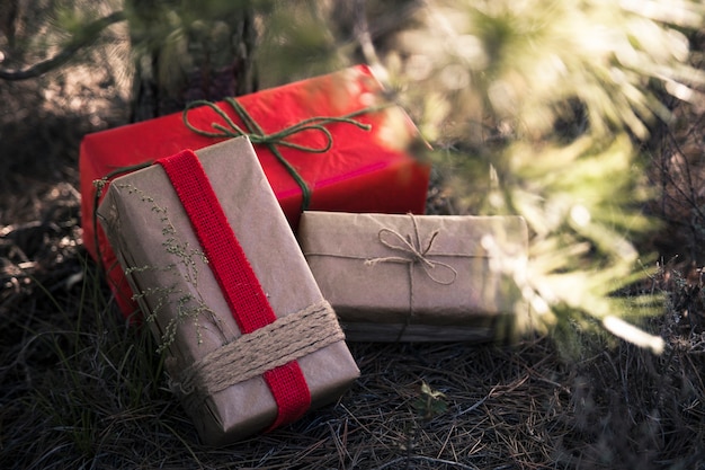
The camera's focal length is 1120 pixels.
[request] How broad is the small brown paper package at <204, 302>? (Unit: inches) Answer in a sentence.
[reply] The small brown paper package at <204, 302> is approximately 5.1 in in width.
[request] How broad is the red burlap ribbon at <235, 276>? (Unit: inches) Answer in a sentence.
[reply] The red burlap ribbon at <235, 276> is approximately 1.1 in in width.
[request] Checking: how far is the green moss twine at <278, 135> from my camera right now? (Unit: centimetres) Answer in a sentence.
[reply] From the viewpoint of this photo, the green moss twine at <278, 135> is 99.8 cm away.
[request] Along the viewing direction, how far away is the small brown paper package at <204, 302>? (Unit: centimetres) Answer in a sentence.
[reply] The distance from the camera to the small brown paper package at <204, 302> is 86.6 cm.
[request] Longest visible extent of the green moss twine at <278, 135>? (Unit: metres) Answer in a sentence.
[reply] The object referred to as the green moss twine at <278, 135> is roughly 0.165 m long.
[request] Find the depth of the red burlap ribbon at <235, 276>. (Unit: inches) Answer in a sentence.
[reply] Along the camera's viewing axis, the red burlap ribbon at <235, 276> is 34.5 in out.
